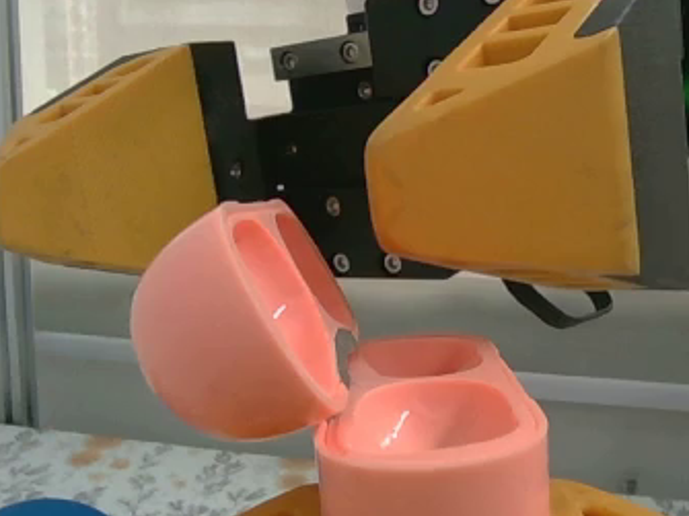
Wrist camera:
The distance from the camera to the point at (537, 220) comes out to four inches.
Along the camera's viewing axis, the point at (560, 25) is four inches out.
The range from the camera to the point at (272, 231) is four inches.
